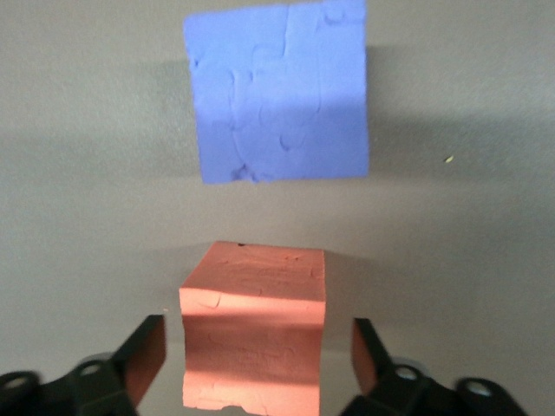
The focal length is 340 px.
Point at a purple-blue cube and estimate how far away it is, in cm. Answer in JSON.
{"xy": [278, 91], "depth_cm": 11.4}
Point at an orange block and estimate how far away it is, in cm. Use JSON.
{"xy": [252, 334], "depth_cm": 13.7}
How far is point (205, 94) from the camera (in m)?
0.115
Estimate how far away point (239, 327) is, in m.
0.137
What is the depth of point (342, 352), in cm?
20.2
